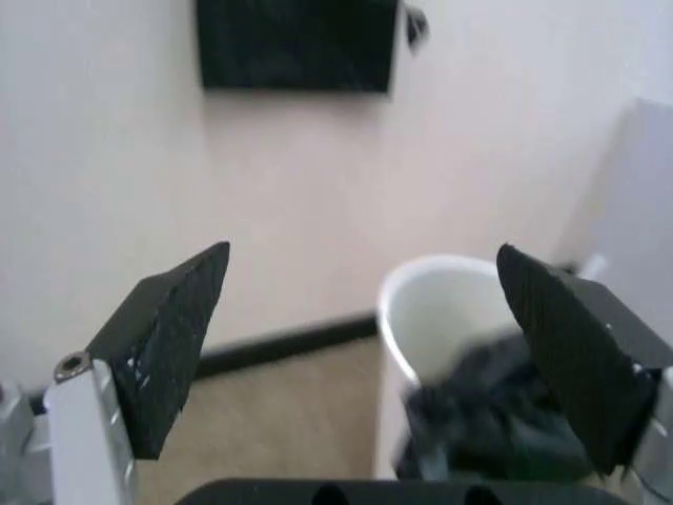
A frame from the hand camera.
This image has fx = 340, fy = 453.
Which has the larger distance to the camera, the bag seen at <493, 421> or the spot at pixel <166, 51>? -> the spot at pixel <166, 51>
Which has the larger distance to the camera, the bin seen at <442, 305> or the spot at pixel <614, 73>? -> the spot at pixel <614, 73>
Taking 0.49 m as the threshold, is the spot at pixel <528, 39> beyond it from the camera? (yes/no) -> yes
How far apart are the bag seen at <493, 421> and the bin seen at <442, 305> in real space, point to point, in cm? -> 24.0 cm
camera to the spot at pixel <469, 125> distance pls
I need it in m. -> 0.715 m
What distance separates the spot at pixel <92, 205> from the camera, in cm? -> 49.0 cm
